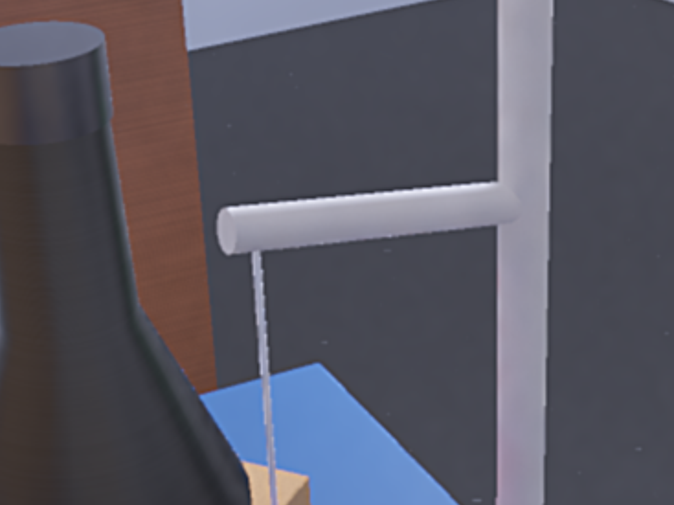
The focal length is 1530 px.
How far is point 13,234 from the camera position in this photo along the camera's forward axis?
323 millimetres

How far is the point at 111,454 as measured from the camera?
13.16 inches

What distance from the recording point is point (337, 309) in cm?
289.1

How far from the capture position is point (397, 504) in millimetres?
683
